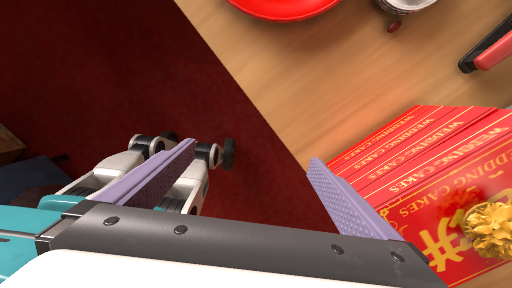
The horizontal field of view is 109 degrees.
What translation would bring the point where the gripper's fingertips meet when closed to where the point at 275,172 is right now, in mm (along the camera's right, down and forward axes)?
(144, 190, 1120)

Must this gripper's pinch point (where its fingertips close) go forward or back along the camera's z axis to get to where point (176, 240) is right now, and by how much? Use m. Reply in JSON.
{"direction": "back", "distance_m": 0.146}

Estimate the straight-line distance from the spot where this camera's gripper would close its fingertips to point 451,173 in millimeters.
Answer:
270

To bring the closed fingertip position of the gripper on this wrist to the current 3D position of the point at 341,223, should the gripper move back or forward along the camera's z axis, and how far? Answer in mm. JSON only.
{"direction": "back", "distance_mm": 77}

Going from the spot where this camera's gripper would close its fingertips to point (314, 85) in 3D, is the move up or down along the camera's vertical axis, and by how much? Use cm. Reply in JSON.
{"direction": "up", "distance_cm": 14.7}

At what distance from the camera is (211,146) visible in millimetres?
814

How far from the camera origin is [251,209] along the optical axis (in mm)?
1409

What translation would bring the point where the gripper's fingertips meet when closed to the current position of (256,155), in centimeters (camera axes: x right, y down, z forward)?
(0.7, 6.5, 109.0)

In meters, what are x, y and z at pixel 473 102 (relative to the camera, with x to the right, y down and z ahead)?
(0.490, -0.093, 0.414)

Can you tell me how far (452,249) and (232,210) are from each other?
50.47 inches

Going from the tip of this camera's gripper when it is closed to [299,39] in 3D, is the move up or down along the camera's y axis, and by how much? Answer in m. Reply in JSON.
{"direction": "up", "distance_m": 0.237}

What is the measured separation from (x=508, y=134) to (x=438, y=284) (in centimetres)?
31.9

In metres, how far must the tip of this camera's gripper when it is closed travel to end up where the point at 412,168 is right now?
0.257

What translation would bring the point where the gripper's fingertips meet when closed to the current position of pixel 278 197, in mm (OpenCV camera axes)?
(172, 385, 1170)

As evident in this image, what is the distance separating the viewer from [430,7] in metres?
0.370

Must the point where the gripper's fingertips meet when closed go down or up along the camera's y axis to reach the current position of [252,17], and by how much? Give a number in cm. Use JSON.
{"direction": "up", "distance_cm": 27.7}

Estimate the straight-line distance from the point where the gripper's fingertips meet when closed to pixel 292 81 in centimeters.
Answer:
26.9

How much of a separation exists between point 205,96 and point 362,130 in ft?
3.285

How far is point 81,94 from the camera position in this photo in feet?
3.982

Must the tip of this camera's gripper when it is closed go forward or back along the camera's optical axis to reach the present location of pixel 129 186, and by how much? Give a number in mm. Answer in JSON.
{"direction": "back", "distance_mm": 107}
